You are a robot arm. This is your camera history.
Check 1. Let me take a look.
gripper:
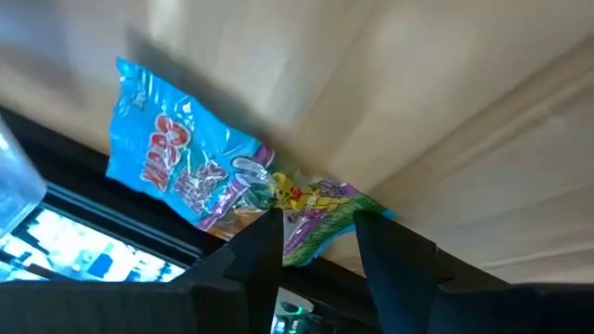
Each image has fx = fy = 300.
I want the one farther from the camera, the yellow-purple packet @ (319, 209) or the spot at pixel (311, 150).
The yellow-purple packet @ (319, 209).
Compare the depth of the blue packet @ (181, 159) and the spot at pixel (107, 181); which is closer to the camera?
The blue packet @ (181, 159).
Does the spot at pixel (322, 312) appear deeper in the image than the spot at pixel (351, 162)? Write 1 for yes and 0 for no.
1
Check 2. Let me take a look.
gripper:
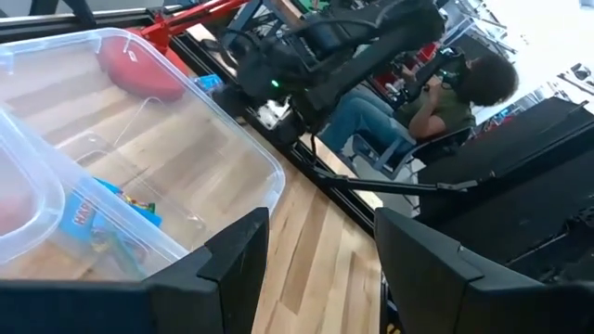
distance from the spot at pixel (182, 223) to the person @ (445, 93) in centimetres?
181 centimeters.
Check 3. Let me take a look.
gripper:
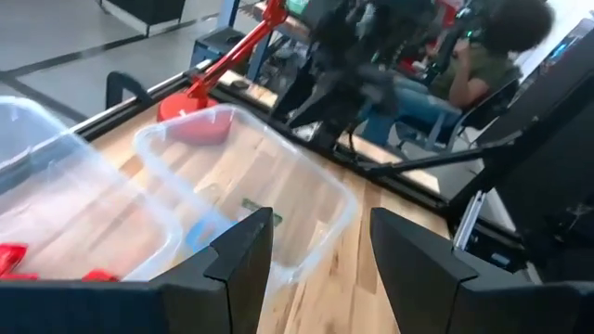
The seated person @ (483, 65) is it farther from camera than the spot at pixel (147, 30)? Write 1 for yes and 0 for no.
0
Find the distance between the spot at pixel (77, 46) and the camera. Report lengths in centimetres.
223 centimeters.
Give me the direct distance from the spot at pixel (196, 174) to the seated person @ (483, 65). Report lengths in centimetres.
182 centimeters.
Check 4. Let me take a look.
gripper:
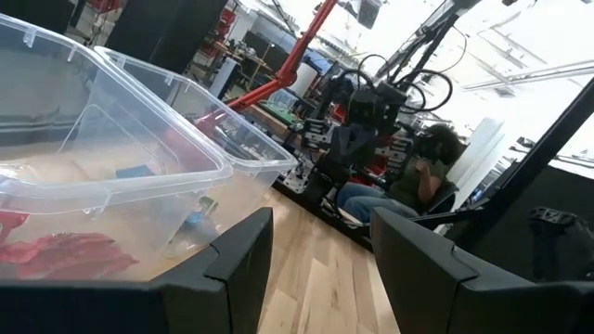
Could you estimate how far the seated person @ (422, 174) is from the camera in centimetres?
195 centimeters.
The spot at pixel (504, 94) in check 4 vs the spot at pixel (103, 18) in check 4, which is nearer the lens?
The spot at pixel (103, 18) in check 4.
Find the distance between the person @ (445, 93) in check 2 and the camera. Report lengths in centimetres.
179 centimeters.
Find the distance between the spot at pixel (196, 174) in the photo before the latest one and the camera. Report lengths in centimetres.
53 centimeters.
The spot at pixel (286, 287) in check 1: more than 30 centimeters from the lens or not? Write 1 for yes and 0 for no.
0
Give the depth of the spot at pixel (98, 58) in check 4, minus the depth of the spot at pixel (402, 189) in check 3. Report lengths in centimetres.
-43 centimeters.
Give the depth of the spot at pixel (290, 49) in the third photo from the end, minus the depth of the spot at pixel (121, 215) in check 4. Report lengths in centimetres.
21 centimeters.
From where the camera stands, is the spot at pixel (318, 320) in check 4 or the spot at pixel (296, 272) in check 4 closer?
The spot at pixel (318, 320) in check 4.
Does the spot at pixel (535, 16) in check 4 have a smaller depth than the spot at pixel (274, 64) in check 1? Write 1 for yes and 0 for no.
0
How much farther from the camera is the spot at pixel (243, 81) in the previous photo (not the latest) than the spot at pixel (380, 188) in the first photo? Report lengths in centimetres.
73 centimeters.
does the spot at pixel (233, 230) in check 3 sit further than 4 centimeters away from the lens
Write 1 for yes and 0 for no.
1
